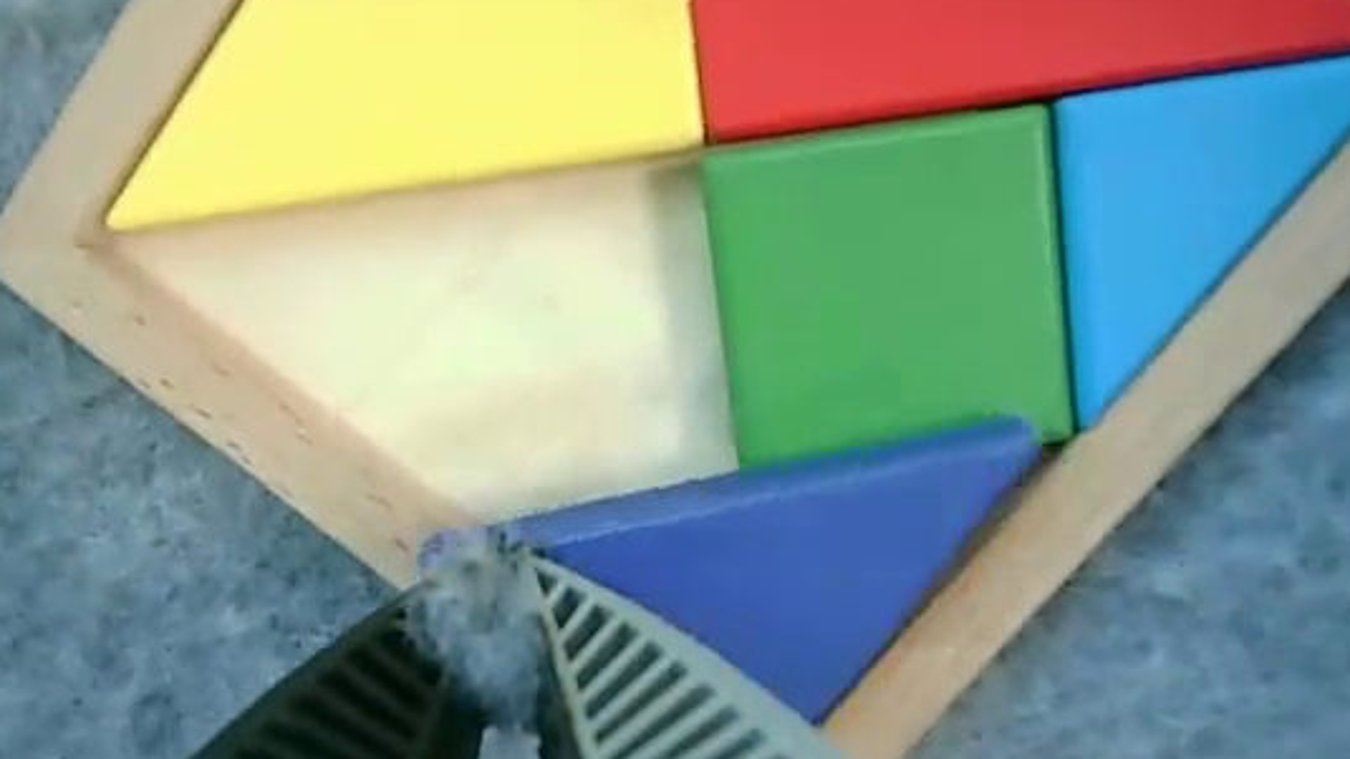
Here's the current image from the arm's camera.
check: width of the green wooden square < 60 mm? Yep.
